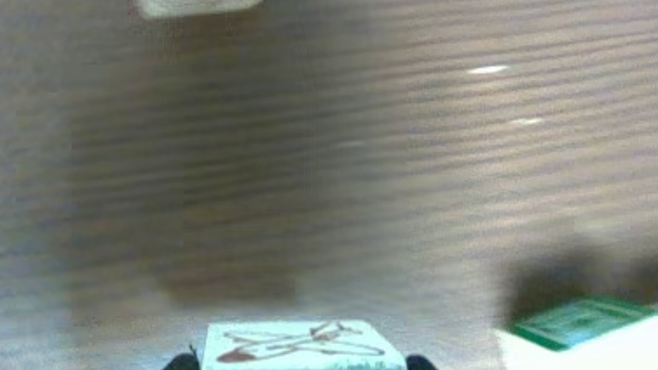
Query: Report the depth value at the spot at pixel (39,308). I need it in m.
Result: 0.133
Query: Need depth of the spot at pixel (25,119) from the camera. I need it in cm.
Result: 13.4
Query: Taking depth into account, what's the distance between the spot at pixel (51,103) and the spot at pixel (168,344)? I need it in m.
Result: 0.066
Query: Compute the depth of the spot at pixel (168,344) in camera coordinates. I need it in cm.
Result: 13.9
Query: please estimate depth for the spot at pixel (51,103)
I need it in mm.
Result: 135
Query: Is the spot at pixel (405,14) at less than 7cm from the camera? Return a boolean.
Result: False
